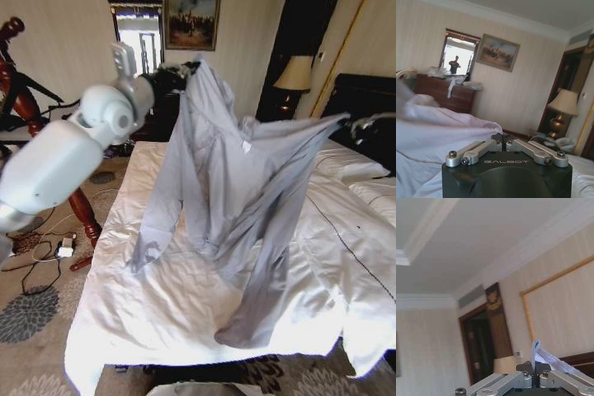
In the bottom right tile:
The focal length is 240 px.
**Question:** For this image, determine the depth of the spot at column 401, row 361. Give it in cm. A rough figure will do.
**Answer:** About 322 cm.

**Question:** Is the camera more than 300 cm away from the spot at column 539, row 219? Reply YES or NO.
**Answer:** NO.

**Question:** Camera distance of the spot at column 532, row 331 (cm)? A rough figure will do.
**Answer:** About 256 cm.

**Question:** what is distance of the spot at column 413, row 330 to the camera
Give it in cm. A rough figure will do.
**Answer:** About 345 cm.

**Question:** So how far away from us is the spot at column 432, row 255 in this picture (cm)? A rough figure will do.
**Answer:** About 261 cm.

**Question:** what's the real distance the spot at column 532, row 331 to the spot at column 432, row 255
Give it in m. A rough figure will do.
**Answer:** About 1.35 m.

